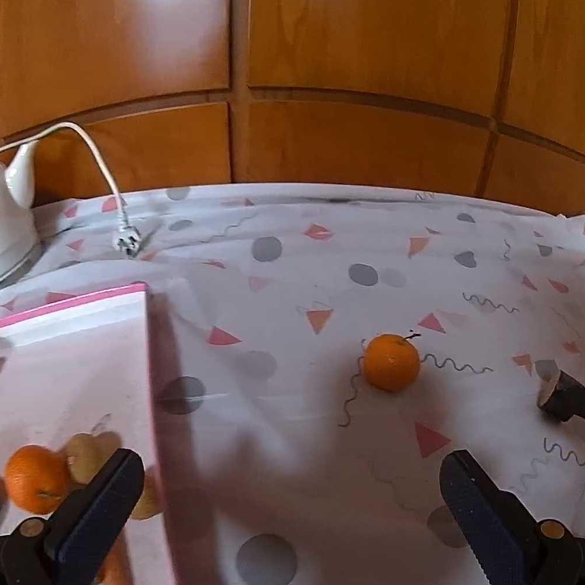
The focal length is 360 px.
**Suppose a hand passes sideways just in front of the lens, blocking the loose orange at (391, 362) later than the carrot. From which side, right or left, did it enter?**
left

**If a photographer sorted just the carrot and the loose orange at (391, 362) into near and far layers, would the carrot go in the background or the foreground?**
the foreground

**In pixel coordinates with the origin at the top-left and y increasing downward, which has the larger y value: the carrot or the loose orange at (391, 362)?**
the carrot

**If the image were flipped horizontally, which would be further left, the loose orange at (391, 362) or the carrot?**
the loose orange

